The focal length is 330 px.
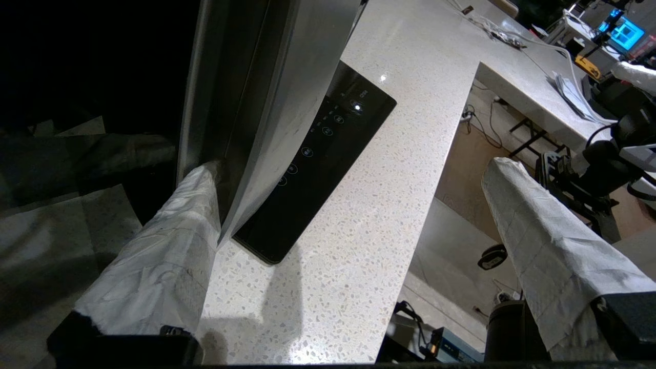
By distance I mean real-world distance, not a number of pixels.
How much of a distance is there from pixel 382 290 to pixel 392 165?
0.497 ft

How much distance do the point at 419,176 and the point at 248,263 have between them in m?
0.229

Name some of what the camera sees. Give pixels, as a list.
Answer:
- microwave [287,77]

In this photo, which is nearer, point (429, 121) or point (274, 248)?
point (274, 248)

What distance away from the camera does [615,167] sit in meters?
0.537

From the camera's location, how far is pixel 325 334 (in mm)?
235

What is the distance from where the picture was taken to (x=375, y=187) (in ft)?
1.130

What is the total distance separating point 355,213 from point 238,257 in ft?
0.384

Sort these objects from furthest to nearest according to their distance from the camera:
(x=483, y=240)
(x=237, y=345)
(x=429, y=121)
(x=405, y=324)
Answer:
1. (x=483, y=240)
2. (x=405, y=324)
3. (x=429, y=121)
4. (x=237, y=345)

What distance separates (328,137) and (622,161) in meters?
0.506

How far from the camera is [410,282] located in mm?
1418

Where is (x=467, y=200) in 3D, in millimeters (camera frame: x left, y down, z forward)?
(-799, 69, 1913)

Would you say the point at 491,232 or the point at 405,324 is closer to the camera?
the point at 405,324

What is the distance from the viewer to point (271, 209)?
27.1 cm

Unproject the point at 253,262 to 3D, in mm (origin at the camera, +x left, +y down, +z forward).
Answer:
(53, 54, 245)

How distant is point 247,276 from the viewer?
0.237 metres

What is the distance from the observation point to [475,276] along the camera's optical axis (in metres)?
1.599

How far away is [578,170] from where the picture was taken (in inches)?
22.39
